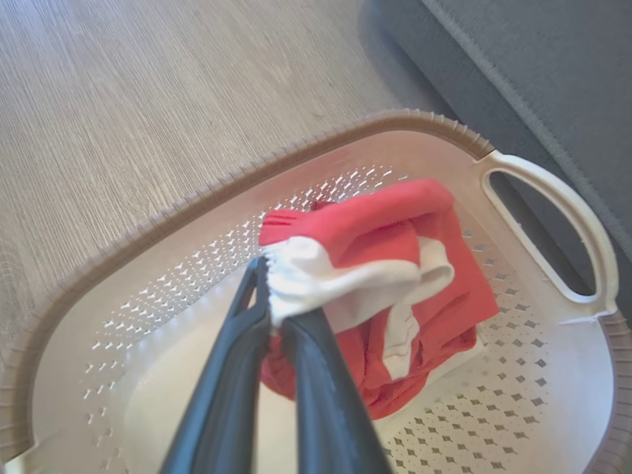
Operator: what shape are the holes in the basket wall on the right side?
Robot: Diamond-shaped
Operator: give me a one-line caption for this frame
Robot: A dark gripper holds red and white fabric over a light-colored plastic basket on a wood-look surface.
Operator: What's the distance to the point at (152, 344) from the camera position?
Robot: 20.6 cm.
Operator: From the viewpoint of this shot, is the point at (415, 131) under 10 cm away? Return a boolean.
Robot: False
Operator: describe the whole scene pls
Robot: A pale plastic basket with perforated sides and a loop handle sits on a wood-look surface, with red and white cloth inside it. Dark gripper fingers reach in from the bottom of the view and are at the cloth. Something dark grey that looks upholstered is in the upper right corner.
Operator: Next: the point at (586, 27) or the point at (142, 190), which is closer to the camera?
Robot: The point at (586, 27).
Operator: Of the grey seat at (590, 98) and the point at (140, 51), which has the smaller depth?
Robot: The grey seat at (590, 98).
